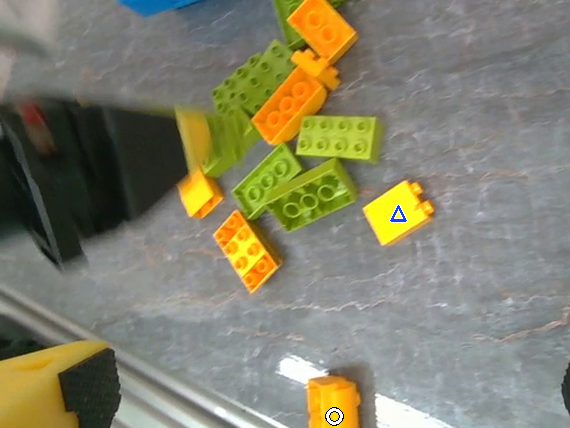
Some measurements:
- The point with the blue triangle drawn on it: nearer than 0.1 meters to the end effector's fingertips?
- No
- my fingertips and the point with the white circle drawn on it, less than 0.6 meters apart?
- Yes
